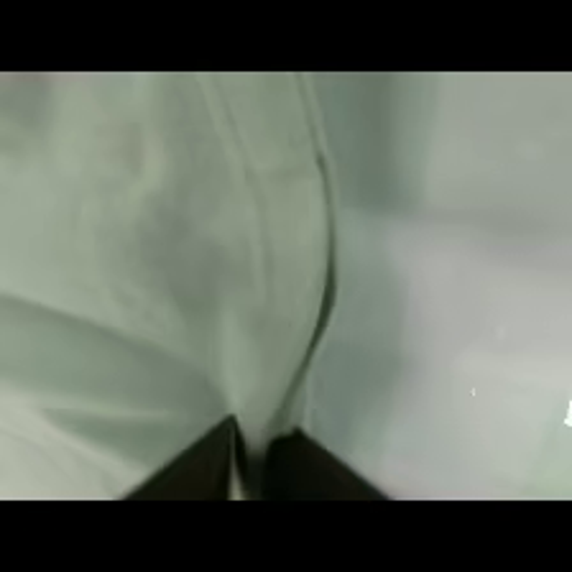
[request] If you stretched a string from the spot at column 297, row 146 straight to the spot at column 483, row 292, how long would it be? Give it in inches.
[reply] Around 2.4 in, point to point.
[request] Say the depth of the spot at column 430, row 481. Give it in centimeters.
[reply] Roughly 20.1 cm.
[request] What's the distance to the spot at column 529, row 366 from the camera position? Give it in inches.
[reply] Roughly 6.3 in.
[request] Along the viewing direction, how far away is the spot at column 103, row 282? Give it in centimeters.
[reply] Roughly 21.3 cm.
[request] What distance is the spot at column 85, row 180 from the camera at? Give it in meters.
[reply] That's 0.193 m.
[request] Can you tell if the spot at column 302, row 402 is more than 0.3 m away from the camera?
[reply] nope
